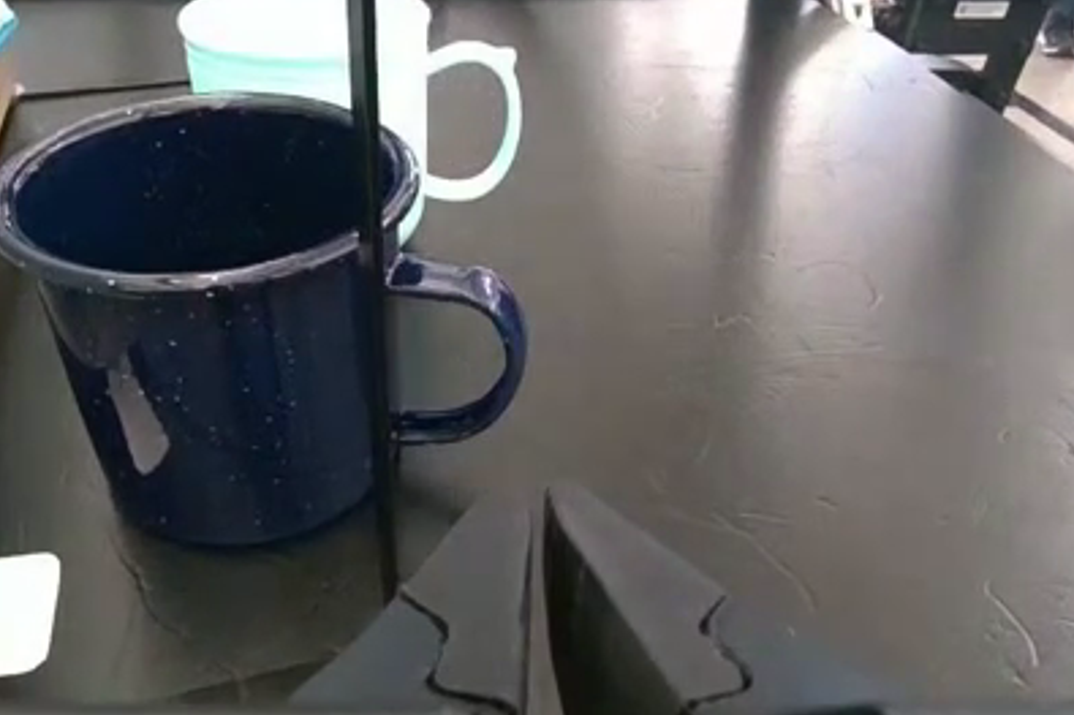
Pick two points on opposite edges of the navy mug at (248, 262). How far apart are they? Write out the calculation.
Actual span ≈ 12.6 cm
Edges: (169, 98), (364, 499)
Span in pixels = sqrt((364 - 169)^2 + (499 - 98)^2) = 446 px
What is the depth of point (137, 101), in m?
0.470
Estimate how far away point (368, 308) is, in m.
0.211
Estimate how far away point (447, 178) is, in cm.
40.7
